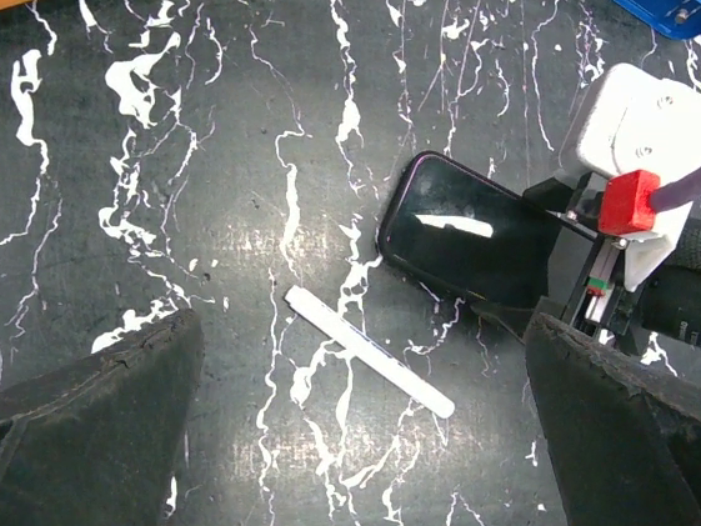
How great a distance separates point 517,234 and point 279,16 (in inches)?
7.93

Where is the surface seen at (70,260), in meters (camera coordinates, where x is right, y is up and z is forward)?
(-0.148, 0.001, 0.290)

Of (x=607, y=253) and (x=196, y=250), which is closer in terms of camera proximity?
(x=607, y=253)

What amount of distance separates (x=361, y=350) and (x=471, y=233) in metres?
0.101

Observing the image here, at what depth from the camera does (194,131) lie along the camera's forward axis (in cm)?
31.1

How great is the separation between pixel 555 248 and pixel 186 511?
0.274 meters

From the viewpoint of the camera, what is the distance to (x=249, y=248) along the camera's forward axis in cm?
31.3

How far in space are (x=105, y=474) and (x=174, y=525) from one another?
0.741 feet

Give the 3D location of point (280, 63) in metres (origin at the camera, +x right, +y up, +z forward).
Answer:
(-0.042, 0.121, 0.326)

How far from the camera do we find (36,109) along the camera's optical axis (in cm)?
29.1

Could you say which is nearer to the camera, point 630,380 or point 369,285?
point 630,380

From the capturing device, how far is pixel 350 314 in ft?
1.066

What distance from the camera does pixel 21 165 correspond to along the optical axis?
11.32 inches

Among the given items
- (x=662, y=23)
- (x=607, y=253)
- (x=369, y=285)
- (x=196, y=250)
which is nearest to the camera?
(x=607, y=253)

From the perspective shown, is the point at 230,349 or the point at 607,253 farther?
the point at 230,349

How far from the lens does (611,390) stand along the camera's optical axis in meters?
0.095

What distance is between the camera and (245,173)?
0.316m

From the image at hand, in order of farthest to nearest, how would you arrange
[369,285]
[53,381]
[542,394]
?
[369,285] > [542,394] > [53,381]

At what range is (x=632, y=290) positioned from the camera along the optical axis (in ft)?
0.713

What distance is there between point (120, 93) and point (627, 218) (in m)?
0.266

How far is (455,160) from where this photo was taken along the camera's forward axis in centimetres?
35.0

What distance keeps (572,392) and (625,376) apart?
21 millimetres

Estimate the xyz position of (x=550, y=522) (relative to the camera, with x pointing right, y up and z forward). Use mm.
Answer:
(131, -169, 346)
